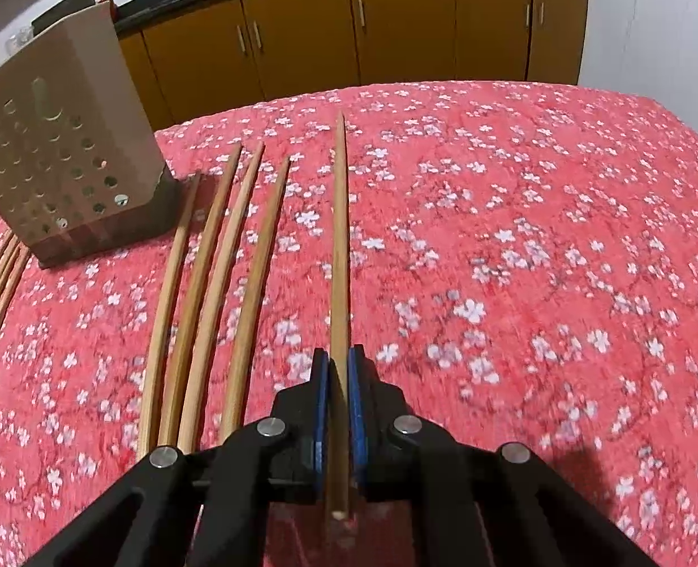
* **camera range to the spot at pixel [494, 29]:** 1047 millimetres
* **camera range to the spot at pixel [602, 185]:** 185 millimetres
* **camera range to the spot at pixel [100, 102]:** 120 millimetres
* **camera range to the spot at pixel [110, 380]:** 130 millimetres
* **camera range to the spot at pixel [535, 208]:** 174 millimetres
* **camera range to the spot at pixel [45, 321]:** 154 millimetres
